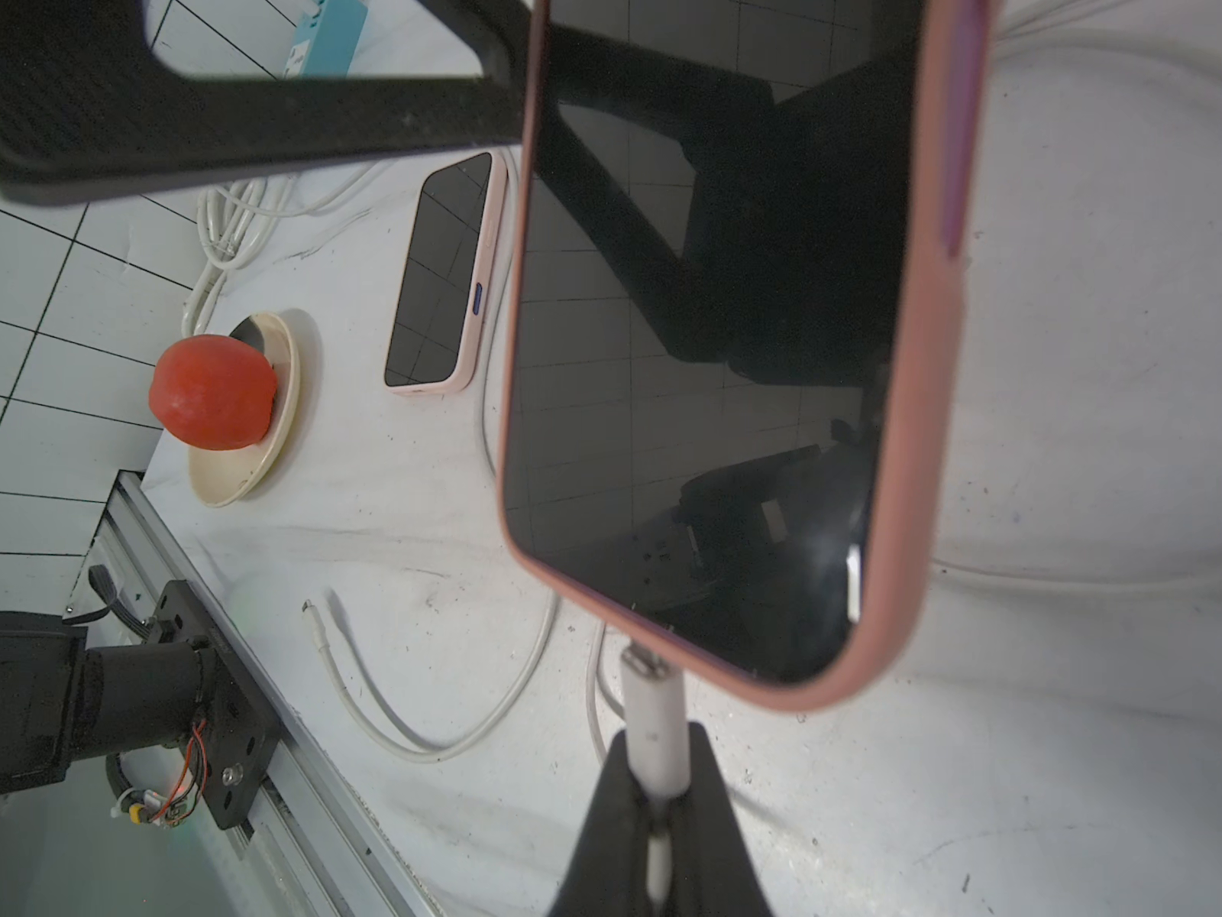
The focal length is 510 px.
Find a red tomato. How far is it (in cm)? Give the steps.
Pixel: (213, 390)
Endpoints: (202, 449), (222, 335)
Span in the image = √((222 − 202)² + (449 − 335)²) = 116 px
Physical span ≈ 8.0 cm
Depth = focal length × physical span / span in the image = 510 × 8.0 / 116 = 35.2 cm
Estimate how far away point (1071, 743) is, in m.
0.154
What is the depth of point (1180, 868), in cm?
13.9
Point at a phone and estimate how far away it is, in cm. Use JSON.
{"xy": [778, 294], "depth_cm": 7.1}
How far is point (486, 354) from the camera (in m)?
0.309
